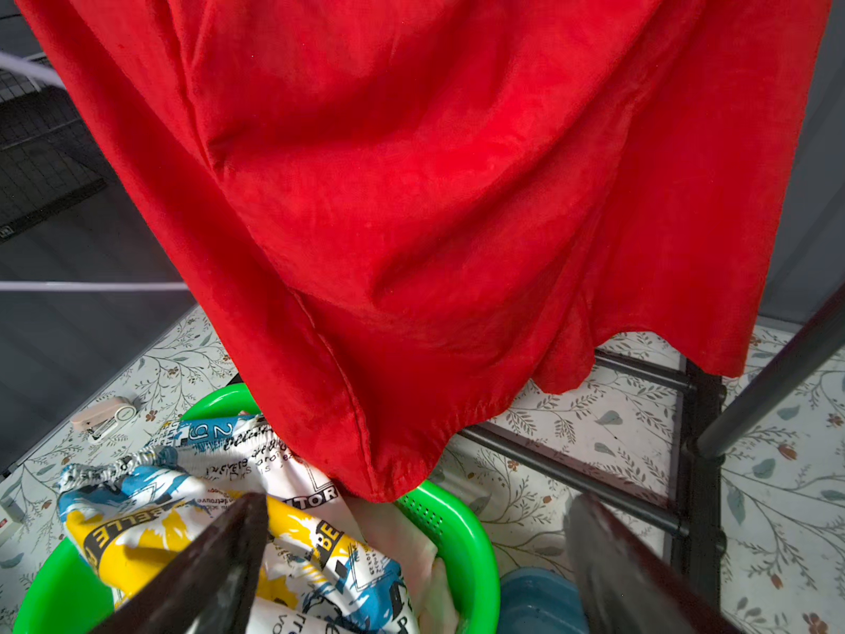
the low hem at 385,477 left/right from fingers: left: 3.3cm
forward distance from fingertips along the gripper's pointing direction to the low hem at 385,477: 15.2cm
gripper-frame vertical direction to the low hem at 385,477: down
